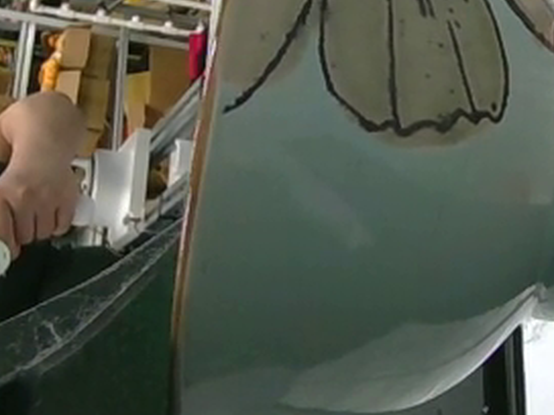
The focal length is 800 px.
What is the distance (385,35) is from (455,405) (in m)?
0.38

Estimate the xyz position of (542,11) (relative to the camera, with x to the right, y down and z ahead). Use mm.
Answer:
(42, -31, 120)

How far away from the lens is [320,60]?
95mm

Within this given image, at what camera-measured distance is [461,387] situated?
441mm

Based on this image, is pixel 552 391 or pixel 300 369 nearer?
pixel 300 369

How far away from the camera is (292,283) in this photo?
9.9 centimetres

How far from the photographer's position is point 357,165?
98 millimetres

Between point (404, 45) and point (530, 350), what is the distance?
322 millimetres

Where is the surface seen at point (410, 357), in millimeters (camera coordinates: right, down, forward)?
(19, 21, 112)

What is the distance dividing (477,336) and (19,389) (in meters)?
0.06

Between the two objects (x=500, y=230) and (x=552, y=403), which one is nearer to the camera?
(x=500, y=230)

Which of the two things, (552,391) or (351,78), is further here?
(552,391)

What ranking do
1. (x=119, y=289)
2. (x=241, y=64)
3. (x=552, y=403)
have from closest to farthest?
(x=241, y=64), (x=119, y=289), (x=552, y=403)

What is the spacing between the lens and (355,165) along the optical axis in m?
0.10

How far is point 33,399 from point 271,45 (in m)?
0.04

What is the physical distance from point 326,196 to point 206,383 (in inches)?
1.09

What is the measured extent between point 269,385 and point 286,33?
0.146 ft

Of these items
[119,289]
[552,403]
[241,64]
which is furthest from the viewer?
[552,403]

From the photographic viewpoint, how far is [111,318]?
0.337 ft

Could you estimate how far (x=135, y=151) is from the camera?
3.825 ft

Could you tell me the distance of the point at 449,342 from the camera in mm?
114

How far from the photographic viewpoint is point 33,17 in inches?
148.93

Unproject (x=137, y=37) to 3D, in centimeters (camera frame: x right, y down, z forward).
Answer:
(-64.0, -80.0, 382.3)
